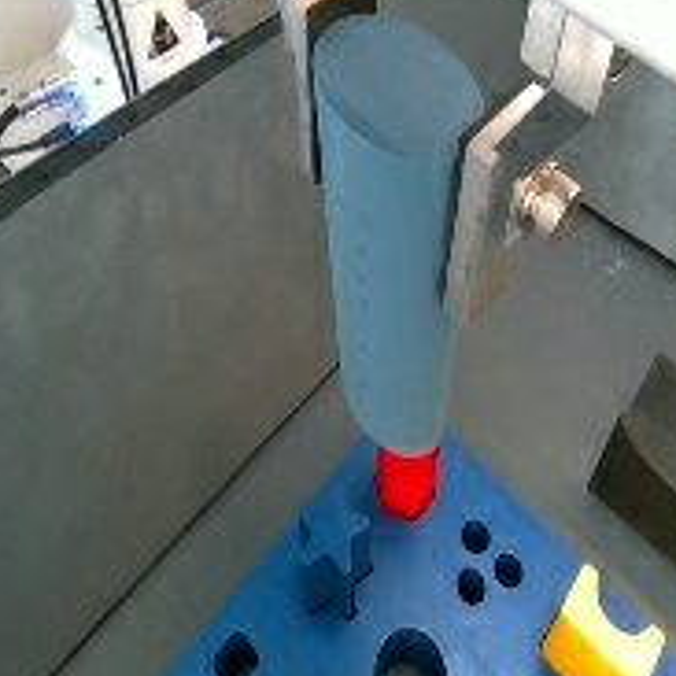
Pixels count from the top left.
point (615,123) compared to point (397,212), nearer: point (397,212)
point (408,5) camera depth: 55.4cm
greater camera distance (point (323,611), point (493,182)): point (323,611)
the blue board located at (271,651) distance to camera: 35.3cm
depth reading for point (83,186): 41.0cm
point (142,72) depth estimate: 58.8cm
